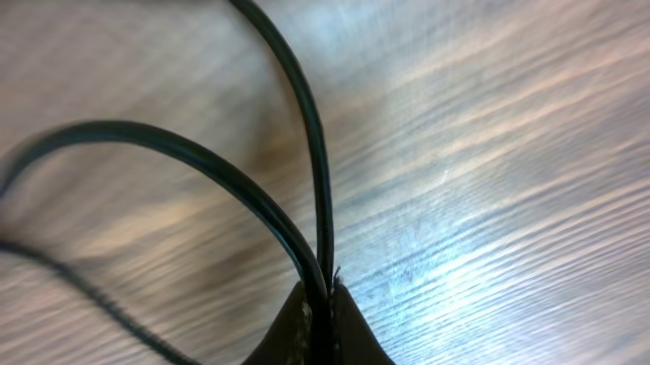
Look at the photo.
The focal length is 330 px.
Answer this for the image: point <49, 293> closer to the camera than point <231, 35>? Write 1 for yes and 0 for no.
0
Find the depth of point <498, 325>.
That's 15.6 centimetres.
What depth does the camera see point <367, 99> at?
Roughly 12.8 centimetres.
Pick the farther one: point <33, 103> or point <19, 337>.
That's point <19, 337>.
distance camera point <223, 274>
About 14.7 centimetres from the camera.
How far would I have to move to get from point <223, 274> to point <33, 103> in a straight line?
Close to 10.1 centimetres.
